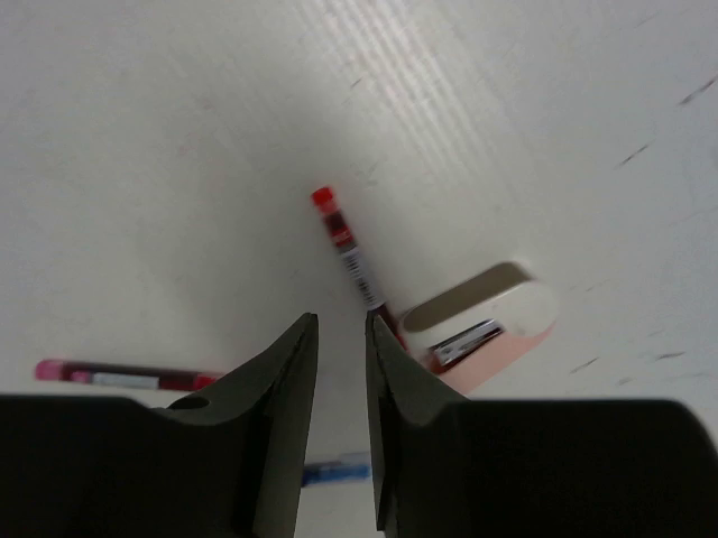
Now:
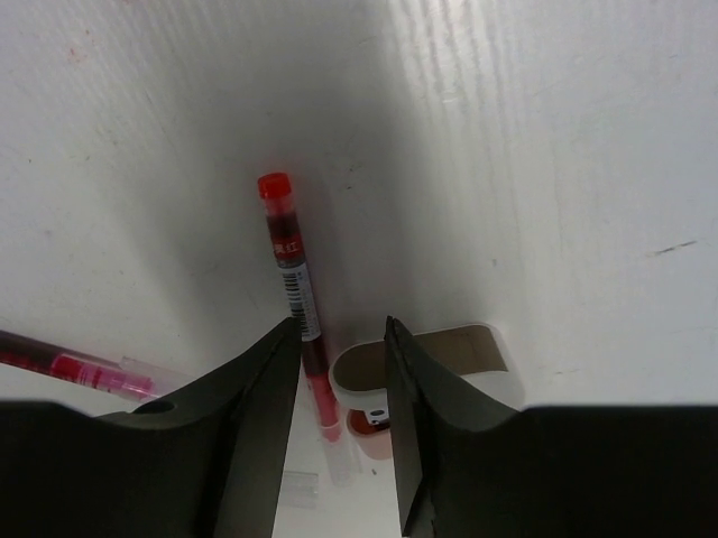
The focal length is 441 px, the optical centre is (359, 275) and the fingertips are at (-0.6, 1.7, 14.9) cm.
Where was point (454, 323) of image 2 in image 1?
[484, 266]
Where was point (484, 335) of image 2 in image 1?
[508, 269]
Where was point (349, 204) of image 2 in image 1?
[377, 194]
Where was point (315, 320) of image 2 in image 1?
[377, 290]
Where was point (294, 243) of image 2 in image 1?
[345, 232]
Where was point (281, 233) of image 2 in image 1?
[333, 227]
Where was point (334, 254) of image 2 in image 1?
[377, 235]
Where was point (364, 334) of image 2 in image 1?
[418, 294]
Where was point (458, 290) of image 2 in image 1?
[478, 239]
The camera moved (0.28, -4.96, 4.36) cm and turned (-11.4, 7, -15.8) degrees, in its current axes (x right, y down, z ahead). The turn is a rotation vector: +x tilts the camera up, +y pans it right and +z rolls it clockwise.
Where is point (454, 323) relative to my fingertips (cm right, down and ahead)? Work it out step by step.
In image 1: (484, 266)
Lens distortion: small
Corrected for the turn = (484, 266) rotated by (11.4, -7, 15.8) degrees = (439, 206)
Disparity in y = 206 − 323 = -117 px
Pixels from centre = 206 − 275 = -69 px
Depth = (focal length × move down − pixels from centre × move ahead) ÷ disparity = (441 × (-4.96) − (-69) × 4.36) ÷ (-117) = (-2187.36 − (-300.84)) ÷ (-117) = -1886.52 ÷ (-117) = 16.1 cm
Right of the camera = (x − centre x) × depth ÷ focal length = (454 − 359) × 16.1 ÷ 441 = 3.5 cm
Down from the camera = (y − centre y) × depth ÷ focal length = (323 − 275) × 16.1 ÷ 441 = 1.8 cm
Offset = (right, down, depth) − fingertips = (3.5, 1.8, 16.1) − (-0.6, 1.7, 14.9) = (4.1, 0.1, 1.2) cm
Between the fingers? maybe
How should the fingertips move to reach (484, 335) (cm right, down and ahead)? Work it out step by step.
In image 1: (508, 269)
Lens distortion: small
Corrected for the turn = (508, 269) rotated by (11.4, -7, 15.8) degrees = (460, 216)
Disparity in y = 216 − 335 = -119 px
Pixels from centre = 216 − 275 = -59 px
Depth = (focal length × move down − pixels from centre × move ahead) ÷ disparity = (441 × (-4.96) − (-59) × 4.36) ÷ (-119) = (-2187.36 − (-257.24)) ÷ (-119) = -1930.12 ÷ (-119) = 16.2 cm
Right of the camera = (x − centre x) × depth ÷ focal length = (484 − 359) × 16.2 ÷ 441 = 4.6 cm
Down from the camera = (y − centre y) × depth ÷ focal length = (335 − 275) × 16.2 ÷ 441 = 2.2 cm
Offset = (right, down, depth) − fingertips = (4.6, 2.2, 16.2) − (-0.6, 1.7, 14.9) = (5.2, 0.5, 1.3) cm
Between the fingers? no
